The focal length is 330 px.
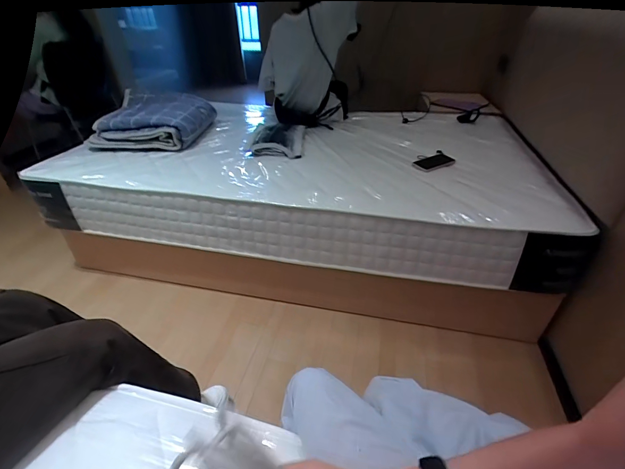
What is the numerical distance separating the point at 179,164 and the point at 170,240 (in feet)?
0.973

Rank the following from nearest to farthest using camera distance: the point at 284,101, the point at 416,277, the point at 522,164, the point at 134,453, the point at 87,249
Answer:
the point at 134,453
the point at 416,277
the point at 522,164
the point at 87,249
the point at 284,101

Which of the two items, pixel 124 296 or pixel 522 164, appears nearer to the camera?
pixel 522 164

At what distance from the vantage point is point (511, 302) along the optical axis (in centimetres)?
112.0

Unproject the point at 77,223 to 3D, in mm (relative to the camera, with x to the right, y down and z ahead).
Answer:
(-931, -45, 1313)

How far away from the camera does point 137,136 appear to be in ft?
4.559

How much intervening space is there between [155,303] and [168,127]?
2.399 ft

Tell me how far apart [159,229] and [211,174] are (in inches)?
11.35

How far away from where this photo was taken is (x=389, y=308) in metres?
1.217

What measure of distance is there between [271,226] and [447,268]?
1.892 ft

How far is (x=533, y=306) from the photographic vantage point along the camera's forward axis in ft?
3.615

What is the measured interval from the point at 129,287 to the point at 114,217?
1.143 feet

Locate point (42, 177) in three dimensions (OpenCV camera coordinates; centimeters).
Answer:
(-101.4, -21.4, 124.2)

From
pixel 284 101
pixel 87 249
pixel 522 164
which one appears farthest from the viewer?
pixel 284 101

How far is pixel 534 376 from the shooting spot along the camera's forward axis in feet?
3.419

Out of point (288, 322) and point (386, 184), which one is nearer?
point (386, 184)

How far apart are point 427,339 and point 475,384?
199 mm

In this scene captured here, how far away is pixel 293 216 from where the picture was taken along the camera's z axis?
41.75 inches

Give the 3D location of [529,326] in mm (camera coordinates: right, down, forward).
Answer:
(740, 314, 1129)

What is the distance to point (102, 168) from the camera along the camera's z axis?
1.307m

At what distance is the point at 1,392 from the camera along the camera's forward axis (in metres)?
0.466

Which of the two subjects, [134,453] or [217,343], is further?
[217,343]

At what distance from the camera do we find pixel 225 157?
133.0 cm
